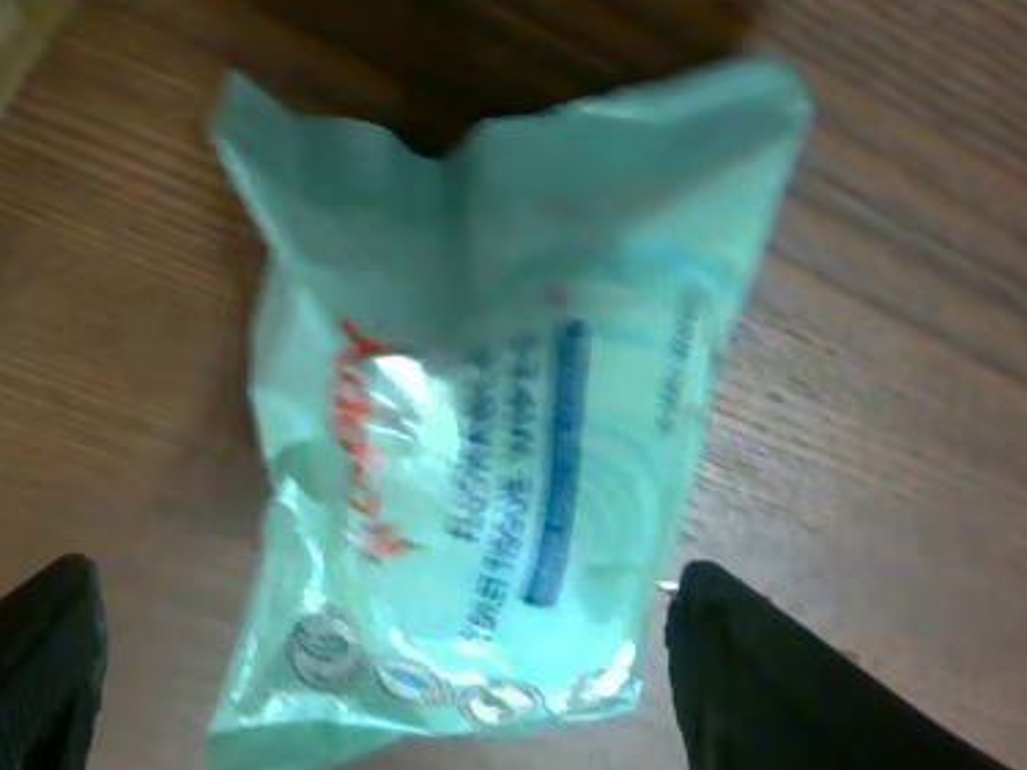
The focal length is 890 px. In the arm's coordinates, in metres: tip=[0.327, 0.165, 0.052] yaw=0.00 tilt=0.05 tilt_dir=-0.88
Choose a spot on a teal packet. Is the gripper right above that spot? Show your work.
Teal packet: at (505, 297)
Where the gripper would land: (378, 474)
Error right in the image ≈ 0.016 m
Error up in the image ≈ 0.021 m
Image right, in the arm's axes = (cos(yaw), sin(yaw)) = (cos(0.00), sin(0.00)) = (1.000, 0.000)
Image up, in the arm's axes = (-sin(yaw), cos(yaw)) = (0.000, 1.000)
Move = error right × image right + error up × image up = 0.016 × (1.000, 0.000) + 0.021 × (0.000, 1.000) = (0.016, 0.021) m
Target = tip + move = (0.327, 0.165) + (0.016, 0.021) = (0.343, 0.186) m
Distance to move = √(0.016² + 0.021²) = 0.026 m
Lined up (within 0.02 m)? 0.026 ≥ 0.02, so no
